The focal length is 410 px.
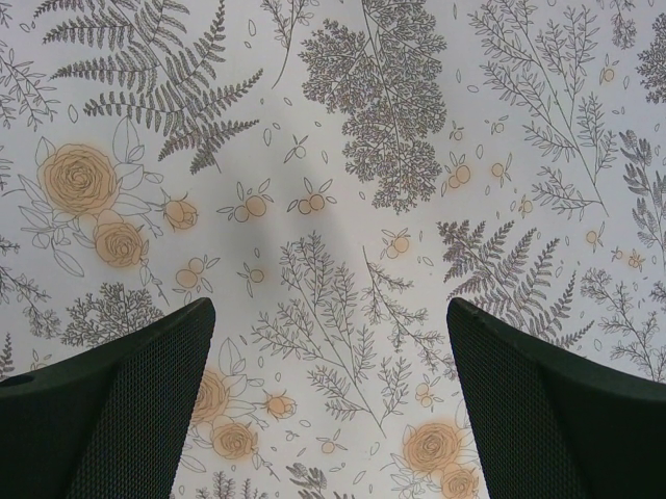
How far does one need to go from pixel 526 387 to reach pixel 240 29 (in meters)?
0.227

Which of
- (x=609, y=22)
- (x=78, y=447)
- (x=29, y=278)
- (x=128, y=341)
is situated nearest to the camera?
(x=78, y=447)

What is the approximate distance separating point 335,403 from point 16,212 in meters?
0.224

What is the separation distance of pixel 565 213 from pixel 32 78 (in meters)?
0.331

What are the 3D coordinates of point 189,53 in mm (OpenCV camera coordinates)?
(-79, -111, 224)

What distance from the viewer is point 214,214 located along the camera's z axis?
242 mm

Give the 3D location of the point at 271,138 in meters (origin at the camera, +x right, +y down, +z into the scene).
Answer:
(-0.037, -0.068, 0.239)

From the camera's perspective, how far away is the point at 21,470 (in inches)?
2.41

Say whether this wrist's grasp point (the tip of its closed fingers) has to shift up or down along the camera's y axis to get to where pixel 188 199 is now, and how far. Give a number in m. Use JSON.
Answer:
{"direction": "up", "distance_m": 0.051}

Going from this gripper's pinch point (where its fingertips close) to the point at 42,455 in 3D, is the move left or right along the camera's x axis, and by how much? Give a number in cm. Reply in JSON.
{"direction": "left", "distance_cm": 4.4}

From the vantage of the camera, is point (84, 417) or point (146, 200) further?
point (146, 200)

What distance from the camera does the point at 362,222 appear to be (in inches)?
10.11

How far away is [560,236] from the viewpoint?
0.280 metres

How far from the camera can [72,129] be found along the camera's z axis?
22.2 centimetres

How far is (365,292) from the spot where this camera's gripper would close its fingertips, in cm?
11.9

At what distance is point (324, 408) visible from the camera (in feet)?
0.906

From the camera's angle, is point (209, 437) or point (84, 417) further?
point (209, 437)

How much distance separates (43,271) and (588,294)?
357mm

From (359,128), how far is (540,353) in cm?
18.5

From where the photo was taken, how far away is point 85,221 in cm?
23.2

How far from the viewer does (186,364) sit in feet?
0.396

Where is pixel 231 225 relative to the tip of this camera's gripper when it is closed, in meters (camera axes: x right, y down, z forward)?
(-0.060, -0.036, 0.095)

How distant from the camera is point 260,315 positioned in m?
0.258

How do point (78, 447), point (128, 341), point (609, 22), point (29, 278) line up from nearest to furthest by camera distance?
1. point (78, 447)
2. point (128, 341)
3. point (29, 278)
4. point (609, 22)

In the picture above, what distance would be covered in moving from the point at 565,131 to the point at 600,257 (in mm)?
94

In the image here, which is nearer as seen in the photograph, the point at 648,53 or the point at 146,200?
the point at 146,200

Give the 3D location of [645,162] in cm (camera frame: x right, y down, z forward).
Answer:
(21.7, -6.3, 28.0)
